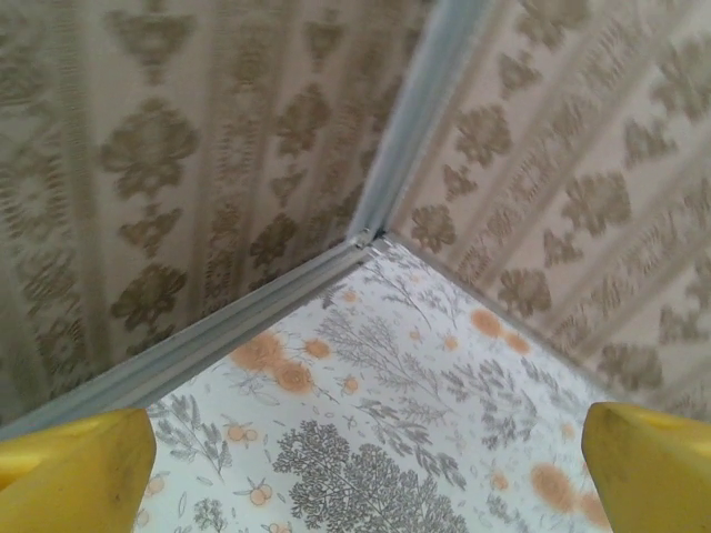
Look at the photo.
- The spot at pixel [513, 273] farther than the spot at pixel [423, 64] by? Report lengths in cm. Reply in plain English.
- That's about 7.3 centimeters.
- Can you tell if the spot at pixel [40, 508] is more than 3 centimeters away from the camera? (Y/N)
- Y
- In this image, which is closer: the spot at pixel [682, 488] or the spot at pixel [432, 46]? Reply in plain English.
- That would be the spot at pixel [682, 488].
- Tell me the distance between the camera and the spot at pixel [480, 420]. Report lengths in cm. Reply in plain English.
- About 39.7 centimeters.
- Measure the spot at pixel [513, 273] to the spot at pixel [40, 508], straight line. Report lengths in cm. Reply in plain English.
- The distance is about 52.6 centimeters.
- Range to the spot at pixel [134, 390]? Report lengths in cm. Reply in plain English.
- It's 31.8 centimeters away.
